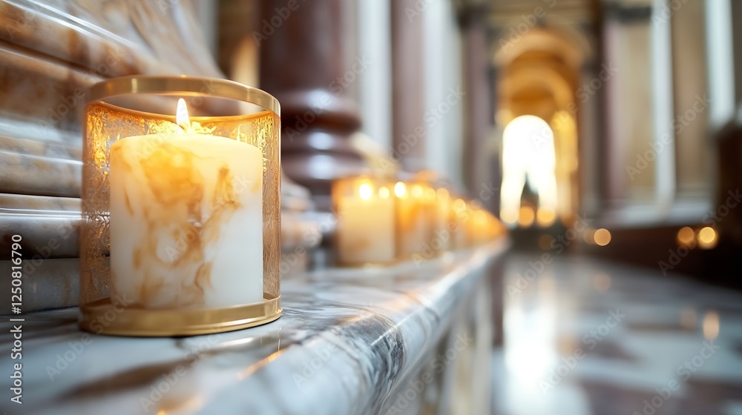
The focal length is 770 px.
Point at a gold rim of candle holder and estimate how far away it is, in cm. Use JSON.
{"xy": [175, 318], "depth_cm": 38.1}
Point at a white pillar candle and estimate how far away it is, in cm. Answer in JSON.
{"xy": [185, 221], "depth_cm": 39.4}
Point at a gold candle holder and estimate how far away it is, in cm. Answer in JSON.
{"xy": [179, 207], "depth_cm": 39.3}
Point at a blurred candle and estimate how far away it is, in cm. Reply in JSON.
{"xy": [365, 224], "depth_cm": 80.1}
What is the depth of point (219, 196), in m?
0.40
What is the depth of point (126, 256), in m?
0.40
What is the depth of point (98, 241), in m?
0.44
